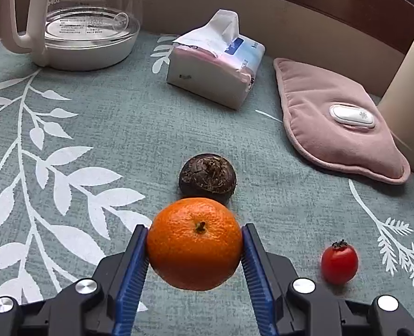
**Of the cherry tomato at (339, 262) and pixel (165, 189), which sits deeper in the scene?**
pixel (165, 189)

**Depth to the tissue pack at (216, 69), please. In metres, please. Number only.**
0.294

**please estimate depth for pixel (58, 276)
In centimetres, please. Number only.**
14.1

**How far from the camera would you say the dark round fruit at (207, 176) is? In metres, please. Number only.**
0.204

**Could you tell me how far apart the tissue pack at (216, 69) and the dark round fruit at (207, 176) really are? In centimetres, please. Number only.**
14.2

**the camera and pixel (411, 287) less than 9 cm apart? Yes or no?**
no

